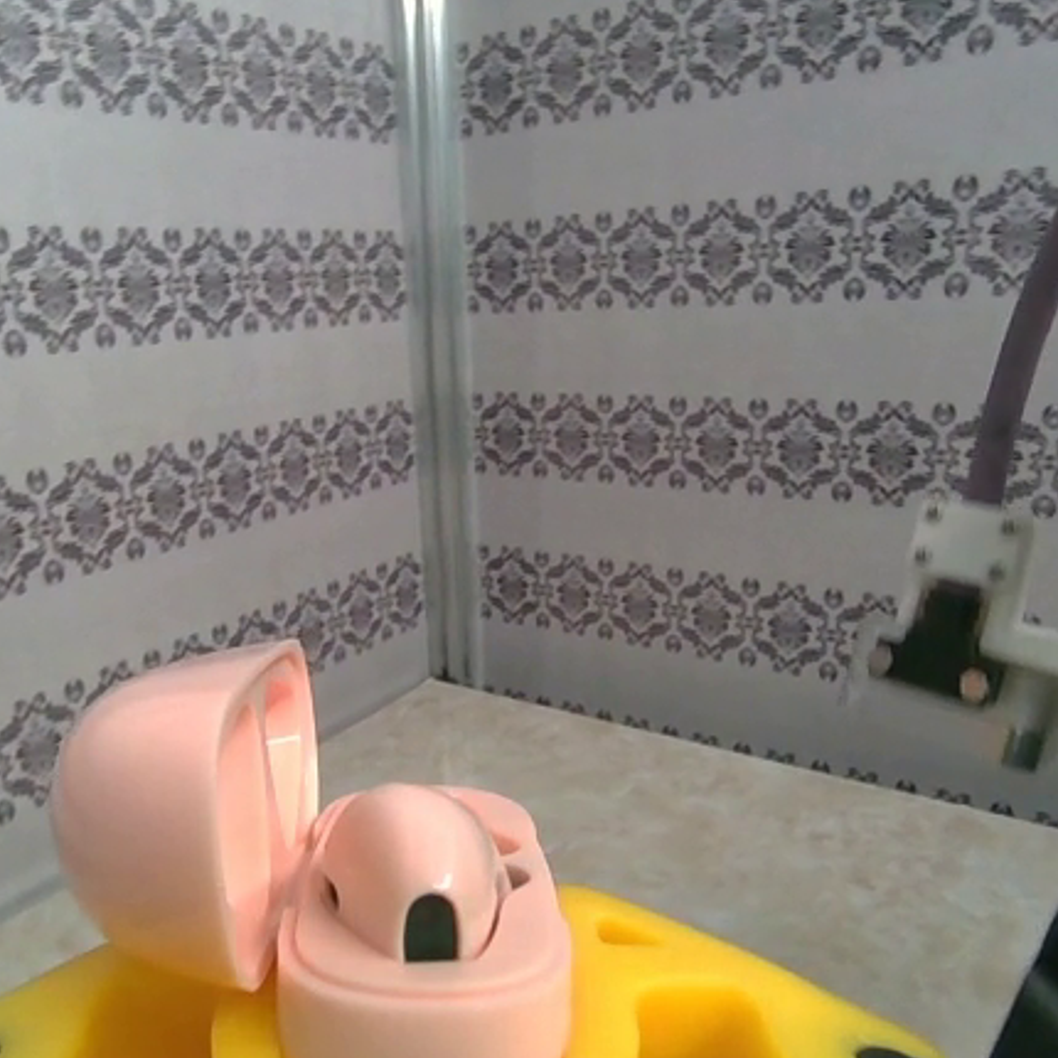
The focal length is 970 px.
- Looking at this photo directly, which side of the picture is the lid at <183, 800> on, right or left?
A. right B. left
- B. left
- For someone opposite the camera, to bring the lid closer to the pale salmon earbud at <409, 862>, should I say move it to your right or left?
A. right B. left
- B. left
